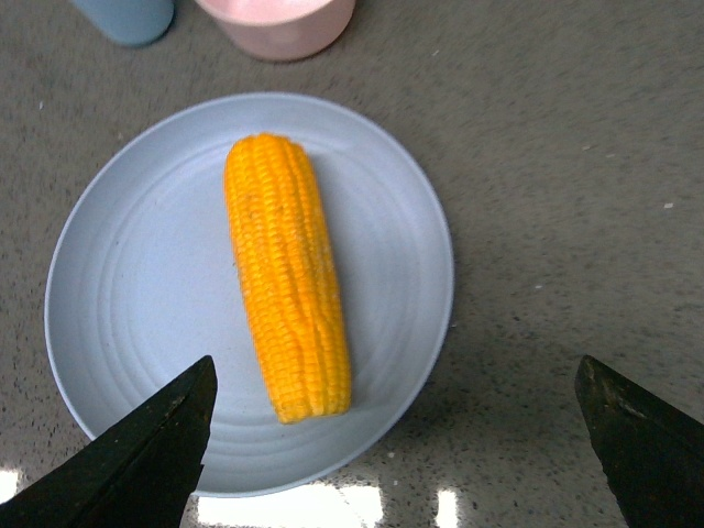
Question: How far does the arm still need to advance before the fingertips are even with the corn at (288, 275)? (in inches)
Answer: About 4.0 in

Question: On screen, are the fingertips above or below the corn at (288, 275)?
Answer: Below

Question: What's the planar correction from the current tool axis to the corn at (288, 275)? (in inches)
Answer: Left 1.5 in, then down 1.4 in

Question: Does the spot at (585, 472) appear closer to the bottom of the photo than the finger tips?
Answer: Yes

